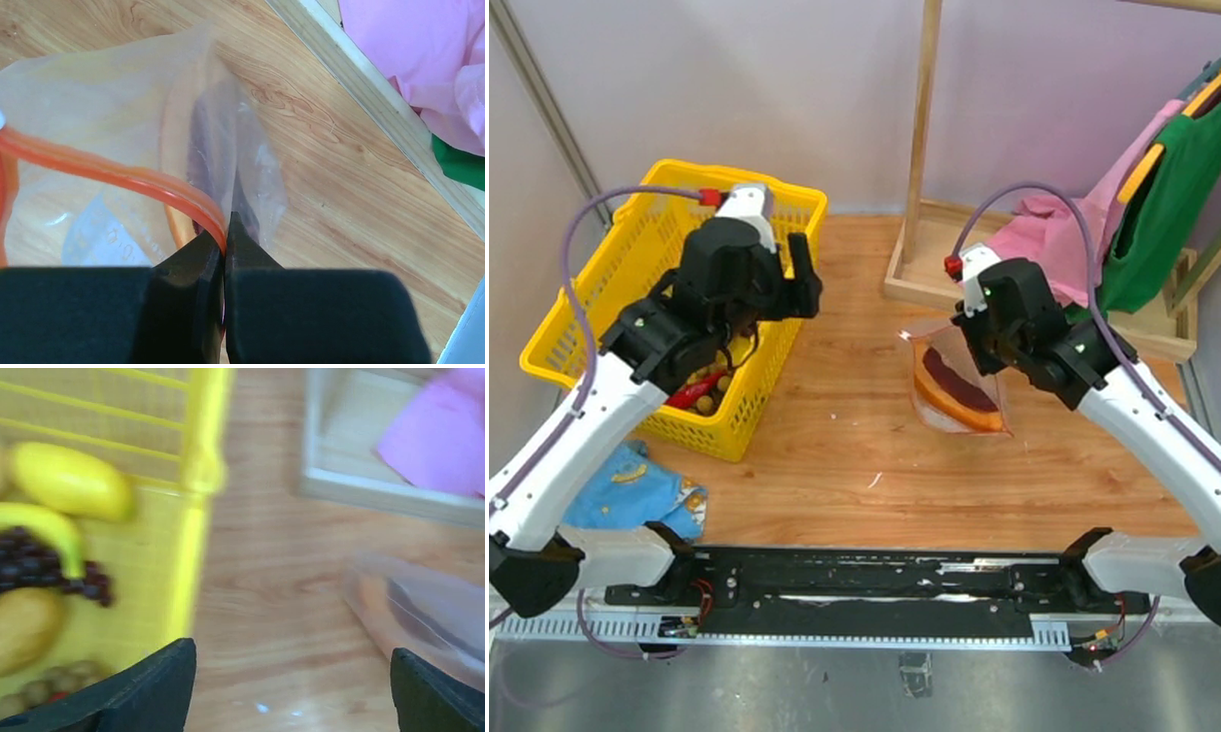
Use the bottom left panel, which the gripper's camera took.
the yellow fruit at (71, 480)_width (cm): 6.4
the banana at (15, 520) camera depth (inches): 15.6
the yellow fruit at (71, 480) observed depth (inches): 15.8
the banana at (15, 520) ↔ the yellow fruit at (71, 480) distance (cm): 6.8
